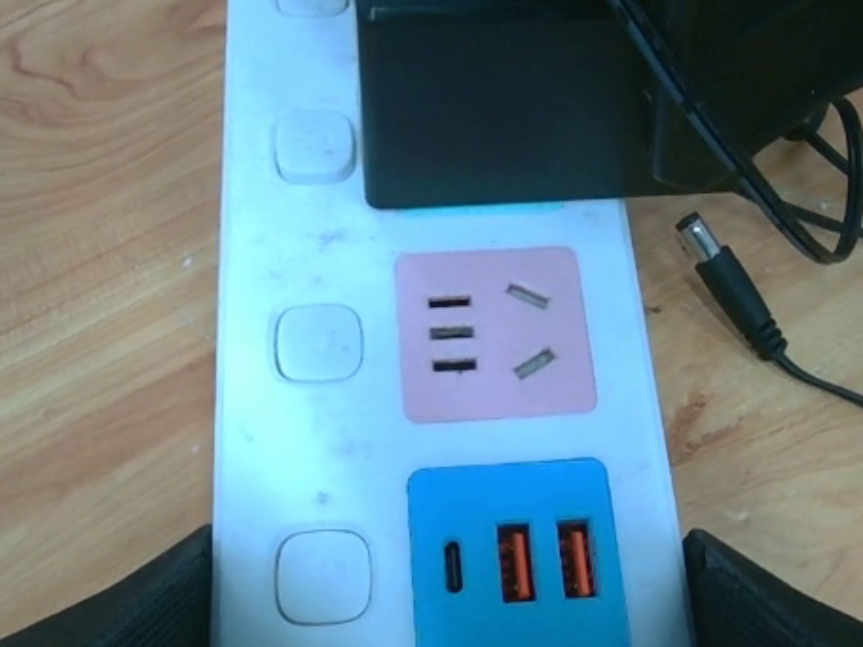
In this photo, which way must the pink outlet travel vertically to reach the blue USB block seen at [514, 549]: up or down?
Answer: down
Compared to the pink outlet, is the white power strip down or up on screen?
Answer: down
